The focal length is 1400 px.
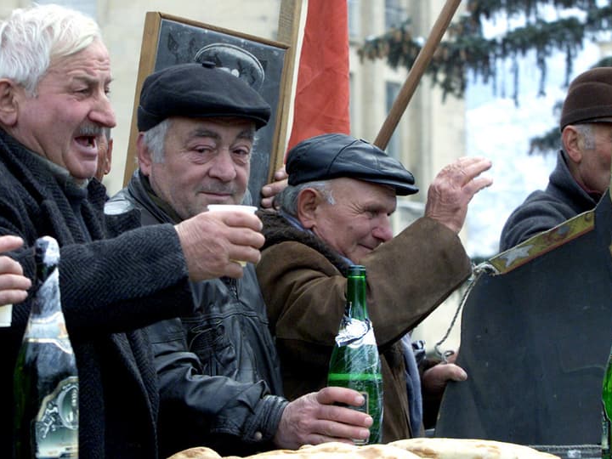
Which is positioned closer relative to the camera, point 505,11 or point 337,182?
point 337,182

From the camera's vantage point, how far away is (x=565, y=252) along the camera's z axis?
4058 mm

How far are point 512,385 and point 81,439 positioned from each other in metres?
1.55

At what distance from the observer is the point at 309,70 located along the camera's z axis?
5122mm

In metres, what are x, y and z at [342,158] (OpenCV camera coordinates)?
(0.10, -0.20, 3.93)

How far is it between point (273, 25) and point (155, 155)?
460 inches

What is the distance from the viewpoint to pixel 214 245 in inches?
106

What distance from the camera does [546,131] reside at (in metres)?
17.5

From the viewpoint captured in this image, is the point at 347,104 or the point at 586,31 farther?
the point at 586,31

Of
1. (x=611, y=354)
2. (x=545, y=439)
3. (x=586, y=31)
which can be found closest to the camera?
(x=611, y=354)

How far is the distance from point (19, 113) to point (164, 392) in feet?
2.47

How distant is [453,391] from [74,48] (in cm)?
154

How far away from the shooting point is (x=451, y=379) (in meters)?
4.00

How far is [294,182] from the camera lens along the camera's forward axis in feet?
13.2

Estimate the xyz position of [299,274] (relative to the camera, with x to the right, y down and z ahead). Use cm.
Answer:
(-2, 12, 376)

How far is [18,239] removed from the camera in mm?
2397

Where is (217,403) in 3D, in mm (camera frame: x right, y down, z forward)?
(-210, 411, 3308)

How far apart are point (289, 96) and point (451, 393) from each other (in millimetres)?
1237

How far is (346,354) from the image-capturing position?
126 inches

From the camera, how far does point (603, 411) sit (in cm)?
320

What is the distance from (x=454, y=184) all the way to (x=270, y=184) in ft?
3.27

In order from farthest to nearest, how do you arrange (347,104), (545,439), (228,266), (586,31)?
1. (586,31)
2. (347,104)
3. (545,439)
4. (228,266)
